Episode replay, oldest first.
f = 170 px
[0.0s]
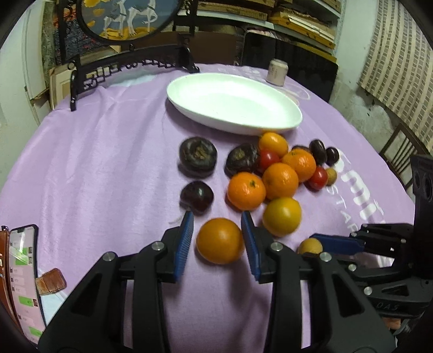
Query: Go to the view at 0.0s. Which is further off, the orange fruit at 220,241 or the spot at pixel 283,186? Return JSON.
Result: {"estimate": "spot at pixel 283,186"}
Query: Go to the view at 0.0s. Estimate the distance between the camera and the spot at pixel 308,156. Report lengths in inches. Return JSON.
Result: {"estimate_in": 6.9}
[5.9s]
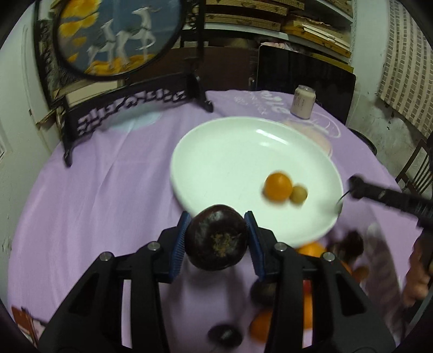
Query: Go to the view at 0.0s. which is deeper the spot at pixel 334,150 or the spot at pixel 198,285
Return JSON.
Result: {"estimate": "spot at pixel 334,150"}
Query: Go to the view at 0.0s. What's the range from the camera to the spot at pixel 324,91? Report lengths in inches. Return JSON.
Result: {"estimate_in": 47.1}
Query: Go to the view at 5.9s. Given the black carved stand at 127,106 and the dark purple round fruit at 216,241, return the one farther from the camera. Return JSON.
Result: {"estimate": "black carved stand"}
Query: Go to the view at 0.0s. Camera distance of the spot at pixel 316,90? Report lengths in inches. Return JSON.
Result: {"estimate_in": 46.8}
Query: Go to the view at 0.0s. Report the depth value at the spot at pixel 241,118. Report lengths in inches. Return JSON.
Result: {"estimate_in": 10.7}
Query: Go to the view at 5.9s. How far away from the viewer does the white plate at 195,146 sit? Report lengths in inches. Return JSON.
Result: {"estimate_in": 10.4}
